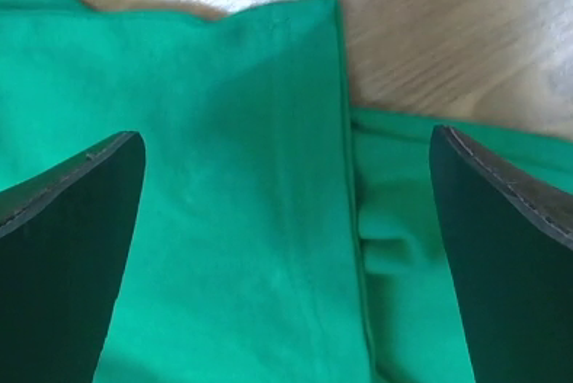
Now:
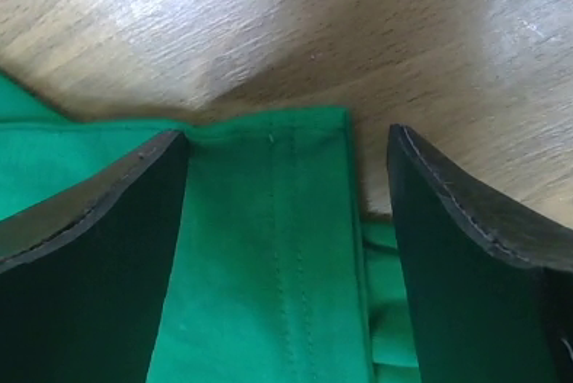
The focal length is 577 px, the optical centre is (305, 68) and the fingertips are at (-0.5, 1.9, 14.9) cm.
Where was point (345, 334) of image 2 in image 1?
[334, 210]
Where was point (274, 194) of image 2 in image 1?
[272, 73]
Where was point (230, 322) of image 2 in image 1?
[231, 196]
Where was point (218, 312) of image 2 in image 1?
[221, 186]
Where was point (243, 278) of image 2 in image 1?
[243, 153]
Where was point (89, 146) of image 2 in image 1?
[113, 31]
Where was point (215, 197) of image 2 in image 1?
[221, 80]
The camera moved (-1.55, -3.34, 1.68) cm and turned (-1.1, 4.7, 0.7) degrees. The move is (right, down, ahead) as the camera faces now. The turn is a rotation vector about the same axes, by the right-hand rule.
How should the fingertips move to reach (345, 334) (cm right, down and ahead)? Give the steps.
In image 1: (334, 210)
Lens distortion: small
Corrected for the turn = (334, 210) rotated by (1.1, -4.7, -0.7) degrees = (288, 198)
Parallax in y = 198 - 334 = -136 px
Pixels from centre = 198 - 68 = 130 px
Depth = (focal length × move down - pixels from centre × move ahead) / parallax = (577 × (-3.34) - 130 × 1.68) / (-136) = (-1927.18 - 218.4) / (-136) = -2145.58 / (-136) = 15.8 cm
Right of the camera = (x - centre x) × depth / focal length = (345 - 305) × 15.8 / 577 = 1.1 cm
Down from the camera = (y - centre y) × depth / focal length = (334 - 68) × 15.8 / 577 = 7.3 cm
Offset = (right, down, depth) - fingertips = (1.1, 7.3, 15.8) - (-0.5, 1.9, 14.9) = (1.6, 5.4, 0.9) cm
Would closing now pinch that exact spot? no
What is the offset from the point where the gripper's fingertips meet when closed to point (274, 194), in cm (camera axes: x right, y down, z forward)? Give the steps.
In image 1: (272, 73)
Lens distortion: small
Corrected for the turn = (272, 73) rotated by (1.1, -4.7, -0.7) degrees = (224, 63)
Parallax in y = 63 - 194 = -131 px
Pixels from centre = 63 - 68 = -5 px
Depth = (focal length × move down - pixels from centre × move ahead) / parallax = (577 × (-3.34) - (-5) × 1.68) / (-131) = (-1927.18 - (-8.4)) / (-131) = -1918.78 / (-131) = 14.6 cm
Right of the camera = (x - centre x) × depth / focal length = (274 - 305) × 14.6 / 577 = -0.8 cm
Down from the camera = (y - centre y) × depth / focal length = (194 - 68) × 14.6 / 577 = 3.2 cm
Offset = (right, down, depth) - fingertips = (-0.8, 3.2, 14.6) - (-0.5, 1.9, 14.9) = (-0.3, 1.3, -0.3) cm
Would closing now pinch that exact spot? yes
